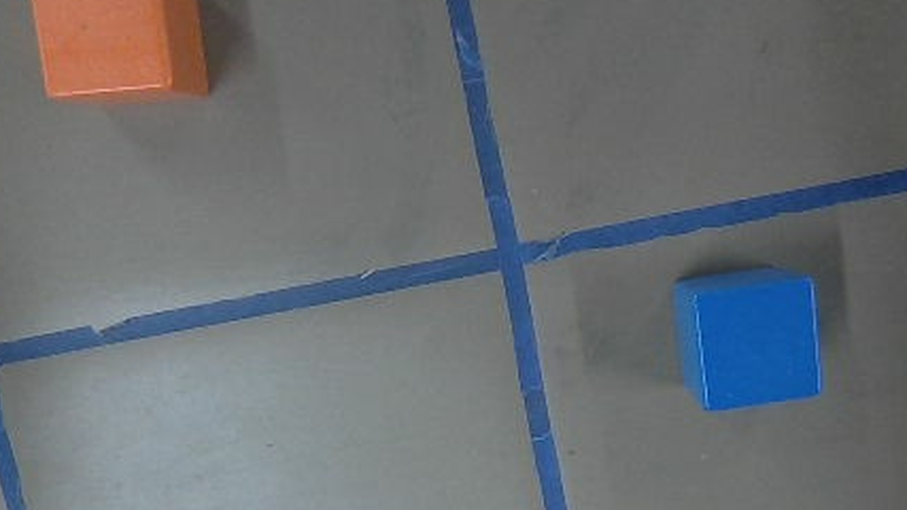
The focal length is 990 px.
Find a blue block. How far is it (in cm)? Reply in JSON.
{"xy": [748, 324], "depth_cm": 38.9}
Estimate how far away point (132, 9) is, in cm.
36.5
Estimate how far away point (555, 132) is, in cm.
42.3
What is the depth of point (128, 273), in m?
0.434
